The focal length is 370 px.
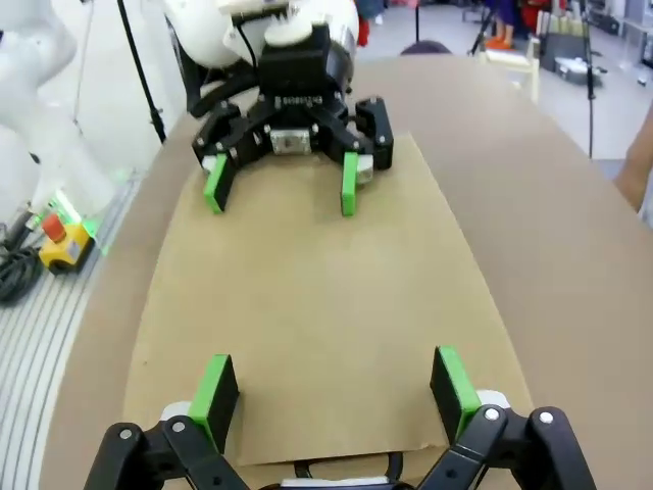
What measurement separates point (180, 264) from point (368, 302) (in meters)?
0.12

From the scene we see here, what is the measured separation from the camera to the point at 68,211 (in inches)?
23.28

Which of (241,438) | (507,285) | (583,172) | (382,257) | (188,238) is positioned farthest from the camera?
(583,172)

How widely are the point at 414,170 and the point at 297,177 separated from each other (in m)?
0.09

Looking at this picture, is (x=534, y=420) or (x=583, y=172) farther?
(x=583, y=172)

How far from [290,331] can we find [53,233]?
1.809 ft

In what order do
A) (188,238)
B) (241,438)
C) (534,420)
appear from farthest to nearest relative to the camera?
(188,238) → (241,438) → (534,420)

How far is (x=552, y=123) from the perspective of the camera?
45.0 centimetres

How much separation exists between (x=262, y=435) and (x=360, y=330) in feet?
0.23

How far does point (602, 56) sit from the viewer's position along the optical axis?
301.2cm

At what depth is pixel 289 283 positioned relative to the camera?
20.1 cm

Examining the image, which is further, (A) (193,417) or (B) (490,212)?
(B) (490,212)

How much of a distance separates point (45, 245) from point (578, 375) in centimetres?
74.3

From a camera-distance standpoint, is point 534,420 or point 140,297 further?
point 140,297

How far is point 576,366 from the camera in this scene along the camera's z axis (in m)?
0.21

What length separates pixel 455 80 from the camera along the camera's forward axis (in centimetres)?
57.0

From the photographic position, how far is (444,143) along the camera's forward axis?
427mm

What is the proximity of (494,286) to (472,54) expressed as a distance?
198.2 cm

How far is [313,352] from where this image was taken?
171 mm

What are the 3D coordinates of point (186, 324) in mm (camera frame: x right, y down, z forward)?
(-76, 39, 188)

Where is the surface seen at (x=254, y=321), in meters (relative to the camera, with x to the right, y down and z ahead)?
(-0.038, 0.036, 0.186)

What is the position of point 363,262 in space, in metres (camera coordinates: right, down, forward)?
(0.021, 0.006, 0.206)

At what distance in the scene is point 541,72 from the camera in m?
2.69
